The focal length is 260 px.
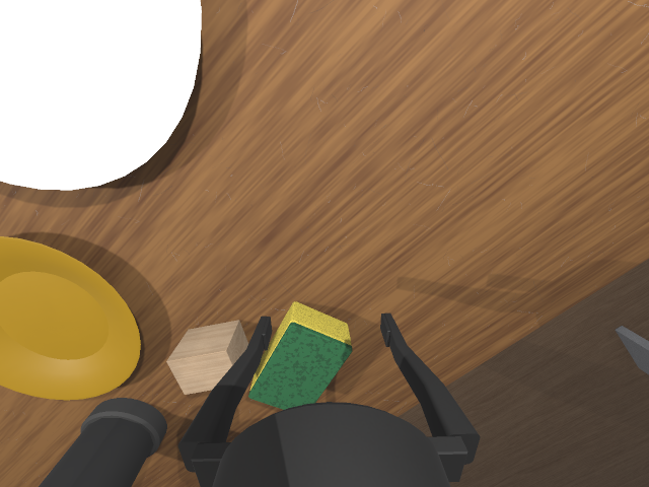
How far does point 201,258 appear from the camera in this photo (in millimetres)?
251

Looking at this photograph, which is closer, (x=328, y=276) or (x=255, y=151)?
(x=255, y=151)

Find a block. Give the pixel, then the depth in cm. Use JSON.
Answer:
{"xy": [207, 355], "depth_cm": 23.7}

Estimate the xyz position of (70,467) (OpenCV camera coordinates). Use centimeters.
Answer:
(-24.5, 21.6, 24.9)

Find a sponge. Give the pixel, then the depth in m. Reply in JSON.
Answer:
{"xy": [301, 358], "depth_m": 0.248}

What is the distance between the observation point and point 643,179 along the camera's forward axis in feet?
0.784

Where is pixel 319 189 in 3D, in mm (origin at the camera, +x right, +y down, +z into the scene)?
(-4, -49, 231)

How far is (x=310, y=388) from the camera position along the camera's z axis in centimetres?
26.2

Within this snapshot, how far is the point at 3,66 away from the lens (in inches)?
7.38

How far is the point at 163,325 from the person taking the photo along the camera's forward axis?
0.276m

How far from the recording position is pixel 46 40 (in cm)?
18.3

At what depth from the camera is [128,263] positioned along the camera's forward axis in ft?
0.819

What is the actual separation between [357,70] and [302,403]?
312mm

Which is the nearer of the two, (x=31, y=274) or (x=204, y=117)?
(x=204, y=117)

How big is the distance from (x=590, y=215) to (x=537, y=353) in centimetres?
167.4

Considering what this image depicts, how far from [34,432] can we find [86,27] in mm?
462

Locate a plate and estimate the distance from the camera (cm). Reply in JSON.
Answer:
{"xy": [61, 326], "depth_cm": 26.7}

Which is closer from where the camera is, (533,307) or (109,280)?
(109,280)

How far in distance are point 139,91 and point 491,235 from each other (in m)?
0.325

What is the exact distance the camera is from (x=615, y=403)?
1.636m
